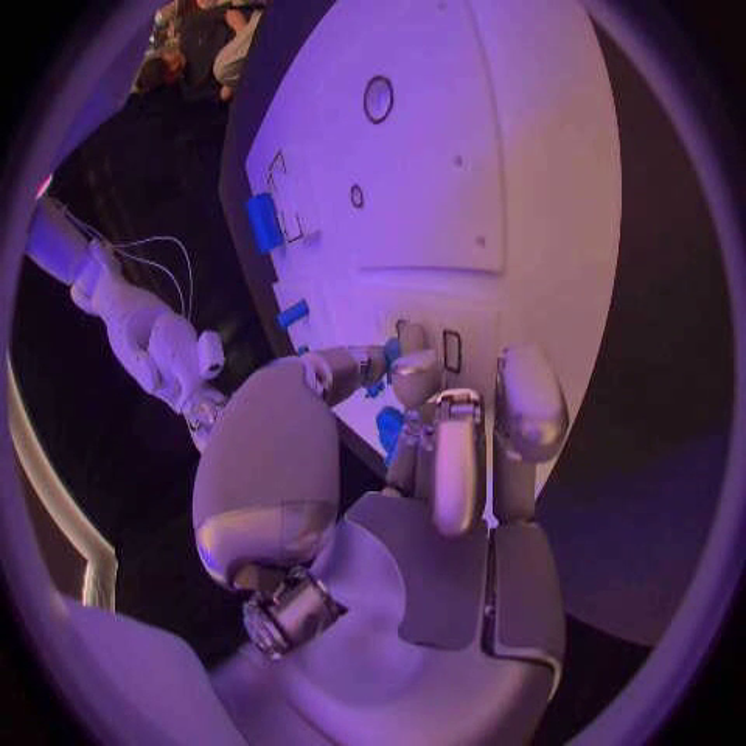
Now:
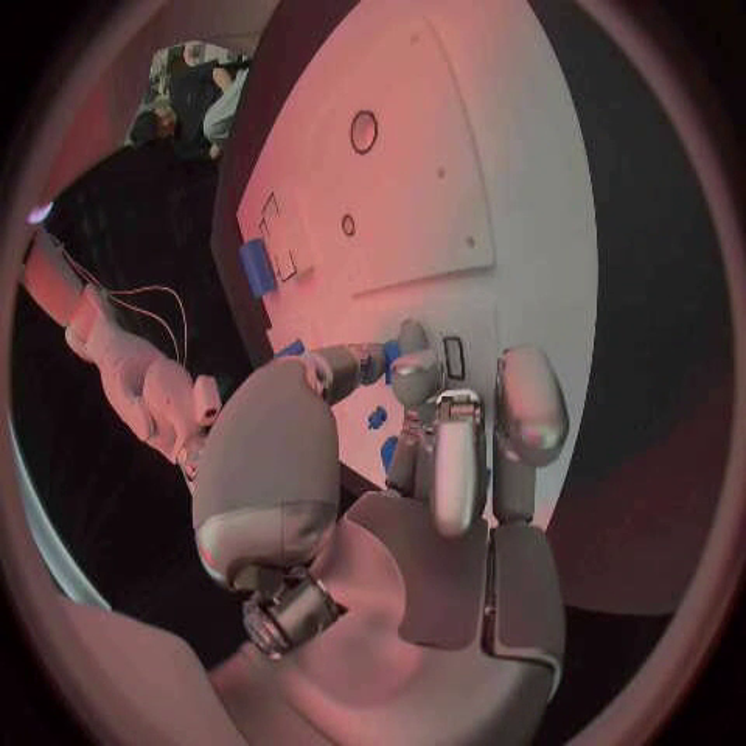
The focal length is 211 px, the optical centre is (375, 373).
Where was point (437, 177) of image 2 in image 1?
[453, 165]
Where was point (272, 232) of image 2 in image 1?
[280, 189]
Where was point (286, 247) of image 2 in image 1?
[293, 209]
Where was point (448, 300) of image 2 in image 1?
[453, 294]
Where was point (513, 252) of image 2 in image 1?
[526, 263]
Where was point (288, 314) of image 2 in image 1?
[294, 272]
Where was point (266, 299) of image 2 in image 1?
[273, 253]
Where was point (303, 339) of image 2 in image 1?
[309, 300]
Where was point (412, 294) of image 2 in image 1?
[417, 279]
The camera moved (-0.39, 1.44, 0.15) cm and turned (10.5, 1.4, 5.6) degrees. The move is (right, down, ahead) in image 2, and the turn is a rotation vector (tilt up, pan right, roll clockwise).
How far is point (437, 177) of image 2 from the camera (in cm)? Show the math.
In image 1: (453, 165)
Lens distortion: too large to triangulate
Depth by eye ≈ 8.2 cm
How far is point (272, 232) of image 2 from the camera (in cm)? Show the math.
In image 1: (280, 189)
Lens distortion: too large to triangulate
Depth by eye ≈ 17.3 cm
